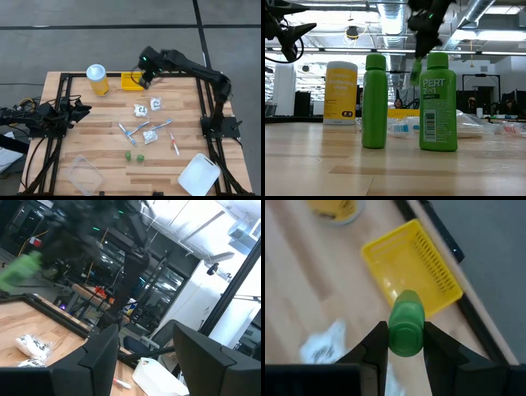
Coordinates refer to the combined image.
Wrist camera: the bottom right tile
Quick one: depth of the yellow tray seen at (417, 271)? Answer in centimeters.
34.6 cm.

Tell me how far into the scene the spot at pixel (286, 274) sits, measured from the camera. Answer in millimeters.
325 mm.

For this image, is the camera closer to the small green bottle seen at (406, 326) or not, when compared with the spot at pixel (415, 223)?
Yes.

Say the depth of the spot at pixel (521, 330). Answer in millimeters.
1243 mm.

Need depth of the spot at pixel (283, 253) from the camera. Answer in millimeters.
330 mm.

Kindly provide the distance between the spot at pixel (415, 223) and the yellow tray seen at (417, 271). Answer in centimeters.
8.8 cm.

